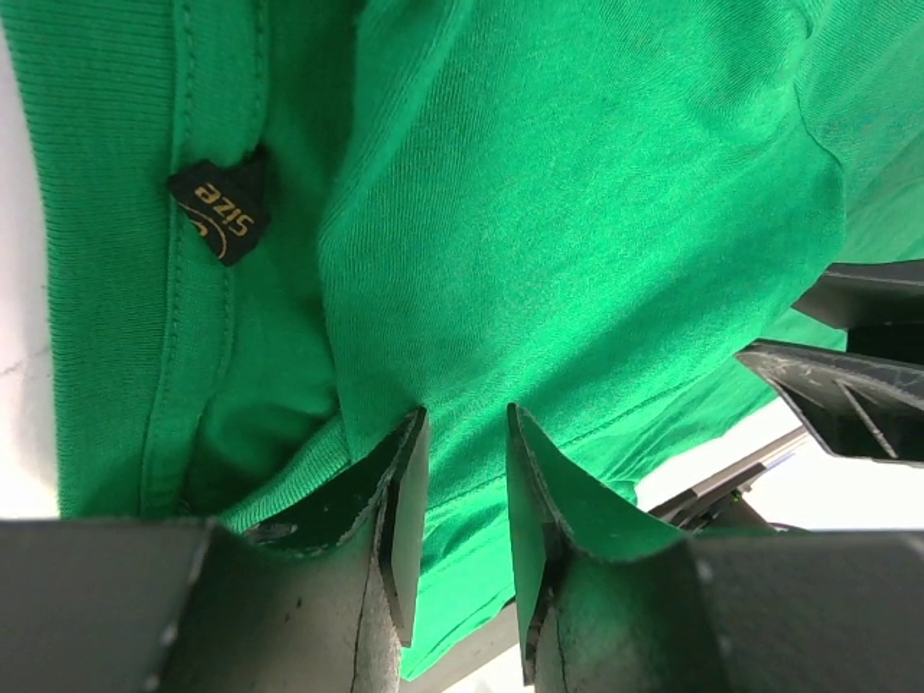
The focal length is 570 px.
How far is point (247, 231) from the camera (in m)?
0.084
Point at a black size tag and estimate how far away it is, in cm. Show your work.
Location: (220, 198)
Edge pixels: (209, 160), (262, 236)
Apparent span = √((262 − 209)² + (236 − 160)²) = 93 px
Actual span ≈ 1.4 cm
Distance = focal length × actual span / apparent span = 570 × 1.4 / 93 = 8.6 cm
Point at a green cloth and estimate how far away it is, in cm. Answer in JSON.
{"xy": [546, 205], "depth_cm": 12.2}
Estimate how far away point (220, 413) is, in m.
0.111
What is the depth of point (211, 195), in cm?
7.7
